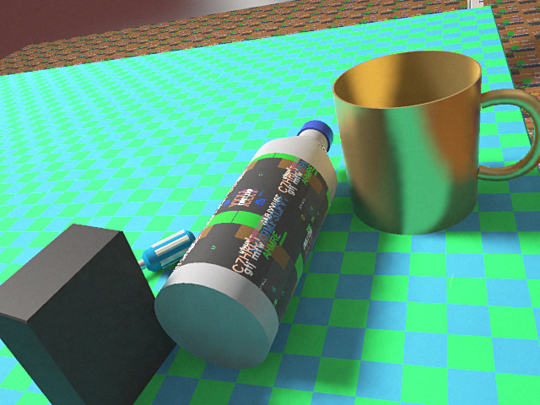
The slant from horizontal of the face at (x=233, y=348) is 90°.
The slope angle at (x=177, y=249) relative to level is 67°.
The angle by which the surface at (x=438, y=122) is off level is 90°.
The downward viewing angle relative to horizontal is 33°.
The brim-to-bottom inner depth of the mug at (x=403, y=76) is 9cm.
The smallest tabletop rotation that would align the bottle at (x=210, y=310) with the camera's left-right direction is 70°.
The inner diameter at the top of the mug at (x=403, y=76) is 9cm.
